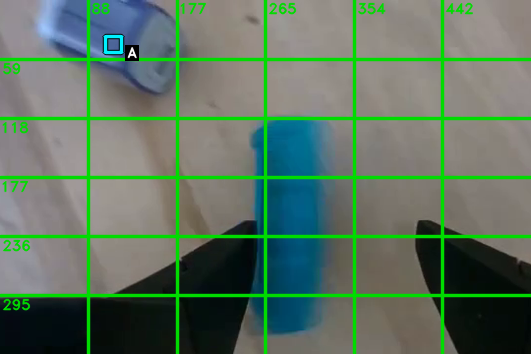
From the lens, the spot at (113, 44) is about 4 inches away.
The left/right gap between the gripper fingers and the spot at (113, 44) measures 3 inches left.
